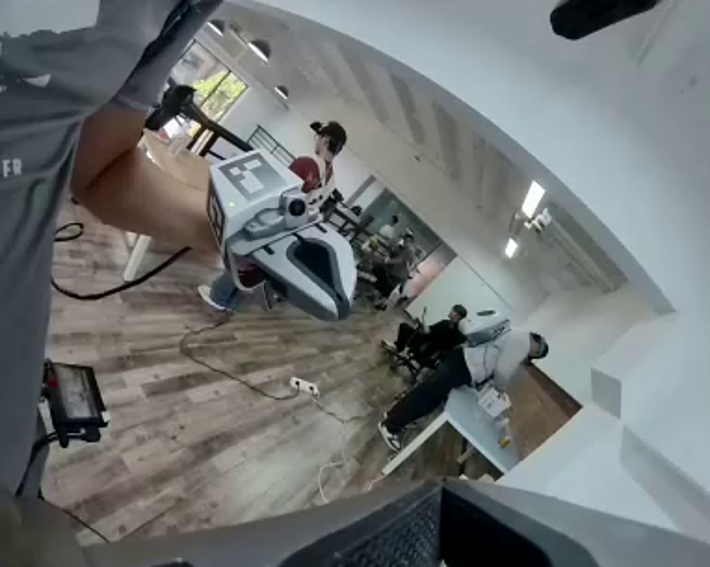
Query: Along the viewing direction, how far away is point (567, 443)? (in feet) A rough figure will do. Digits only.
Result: 3
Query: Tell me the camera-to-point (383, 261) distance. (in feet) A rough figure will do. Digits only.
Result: 17
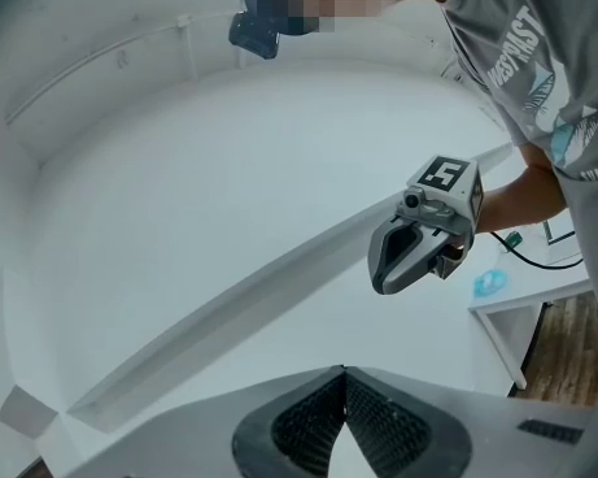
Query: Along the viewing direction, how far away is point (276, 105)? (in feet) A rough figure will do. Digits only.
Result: 3
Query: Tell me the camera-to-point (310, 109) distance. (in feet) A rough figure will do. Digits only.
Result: 3
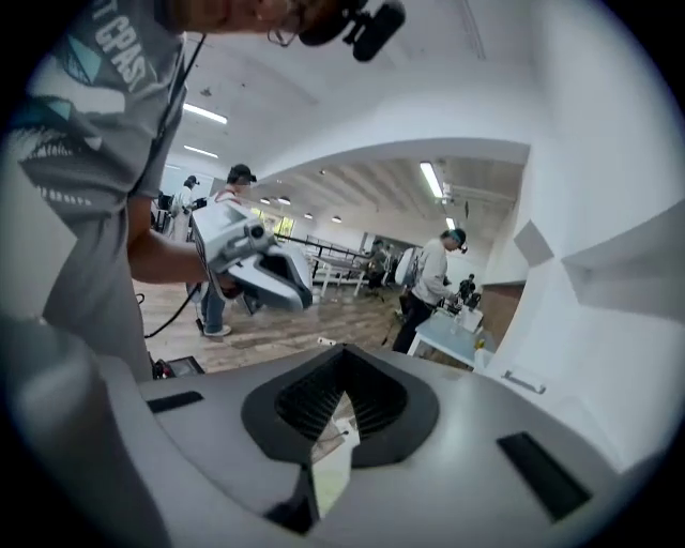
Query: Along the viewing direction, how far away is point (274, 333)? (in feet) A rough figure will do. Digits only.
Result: 6
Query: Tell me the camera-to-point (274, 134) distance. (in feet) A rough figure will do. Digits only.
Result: 7
